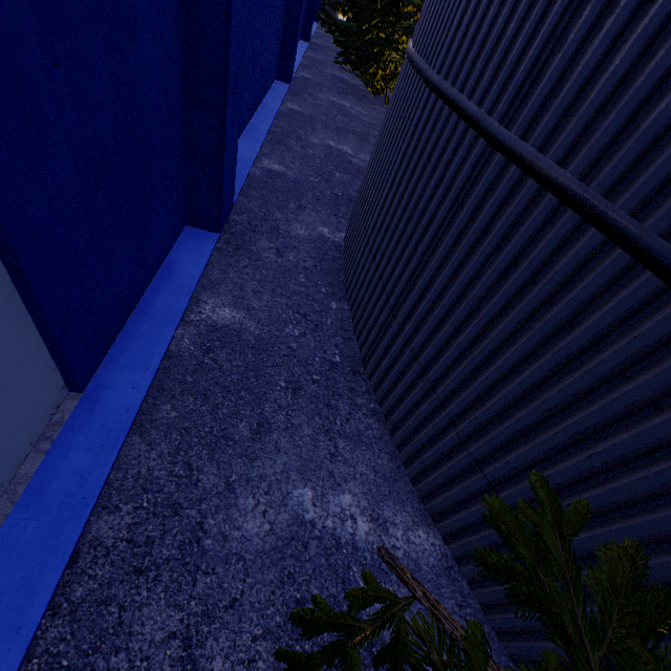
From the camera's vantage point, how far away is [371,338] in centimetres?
416

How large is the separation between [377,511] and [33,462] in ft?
9.59

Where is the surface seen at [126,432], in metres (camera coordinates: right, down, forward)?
(-1.86, 0.86, 2.98)

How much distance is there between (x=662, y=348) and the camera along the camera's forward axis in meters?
1.63

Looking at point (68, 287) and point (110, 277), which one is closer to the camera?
point (68, 287)

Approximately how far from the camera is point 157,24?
302cm

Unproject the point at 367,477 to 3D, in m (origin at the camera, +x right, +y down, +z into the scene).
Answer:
(0.32, 1.44, 3.40)

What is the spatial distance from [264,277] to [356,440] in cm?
270

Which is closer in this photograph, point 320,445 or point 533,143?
point 533,143

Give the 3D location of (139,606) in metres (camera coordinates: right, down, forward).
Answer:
(-1.35, 1.88, 2.32)

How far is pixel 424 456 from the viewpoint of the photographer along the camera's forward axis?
10.8 ft

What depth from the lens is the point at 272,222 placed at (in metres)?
5.93

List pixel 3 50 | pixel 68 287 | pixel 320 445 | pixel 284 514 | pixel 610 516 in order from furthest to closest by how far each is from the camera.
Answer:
pixel 320 445, pixel 284 514, pixel 68 287, pixel 610 516, pixel 3 50

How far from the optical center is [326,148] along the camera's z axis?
9.07m

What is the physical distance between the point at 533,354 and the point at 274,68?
12.8m

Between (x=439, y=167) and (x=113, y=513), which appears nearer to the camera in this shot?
(x=113, y=513)

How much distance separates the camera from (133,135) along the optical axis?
301cm

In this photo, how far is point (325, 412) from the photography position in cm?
375

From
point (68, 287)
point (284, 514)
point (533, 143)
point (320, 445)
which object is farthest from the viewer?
point (320, 445)

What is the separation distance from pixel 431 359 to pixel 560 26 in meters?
2.37

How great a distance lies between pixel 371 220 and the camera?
448 cm

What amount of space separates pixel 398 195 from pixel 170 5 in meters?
2.81

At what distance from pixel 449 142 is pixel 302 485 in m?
3.38
